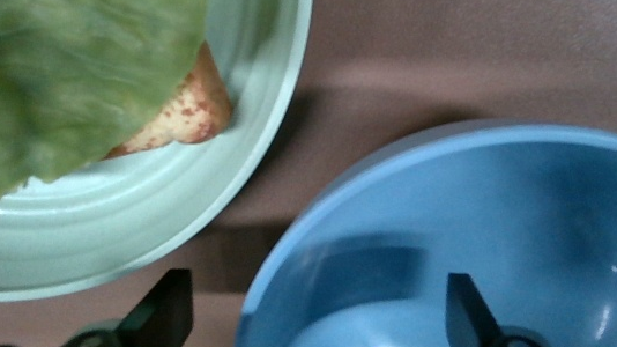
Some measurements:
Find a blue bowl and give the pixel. (529, 241)
